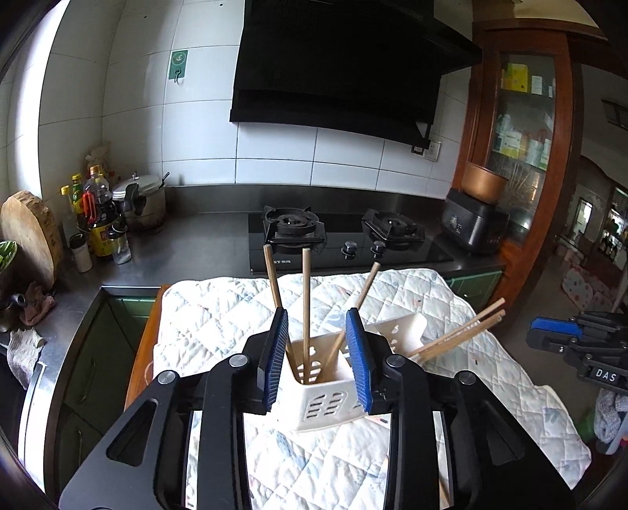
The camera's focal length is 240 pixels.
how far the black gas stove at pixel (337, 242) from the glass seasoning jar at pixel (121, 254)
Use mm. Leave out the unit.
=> 731
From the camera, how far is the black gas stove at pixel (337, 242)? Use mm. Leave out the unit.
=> 849
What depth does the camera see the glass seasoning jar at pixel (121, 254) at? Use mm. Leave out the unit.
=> 564
